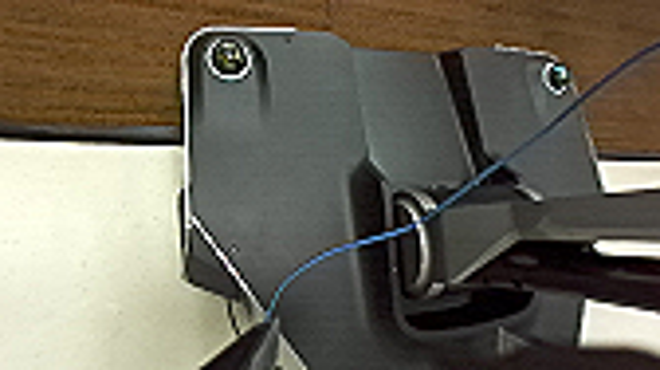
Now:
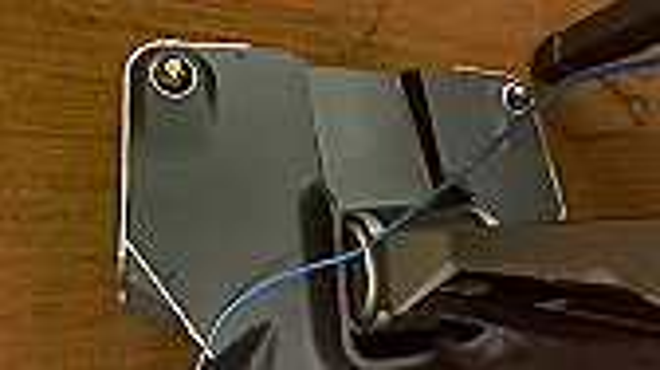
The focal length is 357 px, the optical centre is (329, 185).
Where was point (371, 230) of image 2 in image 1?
[424, 205]
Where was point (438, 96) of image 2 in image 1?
[479, 76]
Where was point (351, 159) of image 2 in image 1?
[394, 140]
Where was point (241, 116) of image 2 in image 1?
[291, 98]
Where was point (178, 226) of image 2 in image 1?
[237, 204]
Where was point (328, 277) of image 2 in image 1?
[378, 253]
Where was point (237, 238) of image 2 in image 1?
[292, 215]
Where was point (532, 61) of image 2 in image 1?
hidden
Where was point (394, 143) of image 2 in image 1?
[435, 124]
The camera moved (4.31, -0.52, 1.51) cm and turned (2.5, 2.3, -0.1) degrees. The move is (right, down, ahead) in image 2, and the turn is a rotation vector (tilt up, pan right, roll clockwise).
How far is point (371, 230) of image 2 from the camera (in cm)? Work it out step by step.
Match in image 1: (424, 205)
Lens distortion: small
Corrected for the turn = (424, 205) rotated by (-2.5, -2.3, 0.1) degrees = (409, 221)
Shift in x = 409 - 371 = 38 px
Pixels from centre = 409 - 329 = 80 px
Depth = (focal length · move right - pixels from centre · move ahead) / shift = (357 · 4.31 - 80 · 1.51) / 38 = (1538.67 - 120.8) / 38 = 1417.87 / 38 = 37.3 cm
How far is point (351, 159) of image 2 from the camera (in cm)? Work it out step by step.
Match in image 1: (394, 140)
Lens distortion: small
Corrected for the turn = (394, 140) rotated by (-2.5, -2.3, 0.1) degrees = (379, 156)
Shift in x = 379 - 351 = 28 px
Pixels from centre = 379 - 329 = 50 px
Depth = (focal length · move right - pixels from centre · move ahead) / shift = (357 · 4.31 - 50 · 1.51) / 28 = (1538.67 - 75.5) / 28 = 1463.17 / 28 = 52.3 cm
